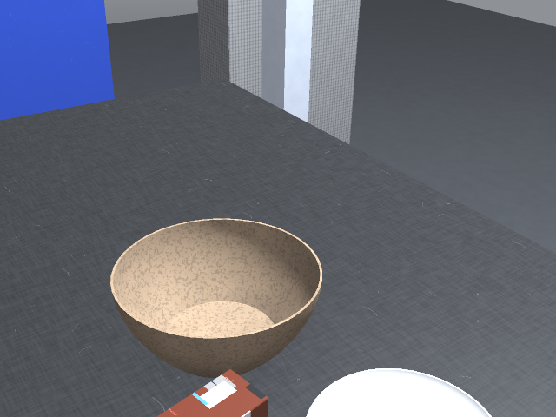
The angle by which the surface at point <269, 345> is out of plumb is 18 degrees.
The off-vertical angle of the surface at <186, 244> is 19 degrees.
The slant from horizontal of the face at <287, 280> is 61 degrees.
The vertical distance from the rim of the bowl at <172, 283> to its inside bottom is 7 centimetres.
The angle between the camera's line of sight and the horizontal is 29 degrees.
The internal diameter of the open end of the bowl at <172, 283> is 17 centimetres.
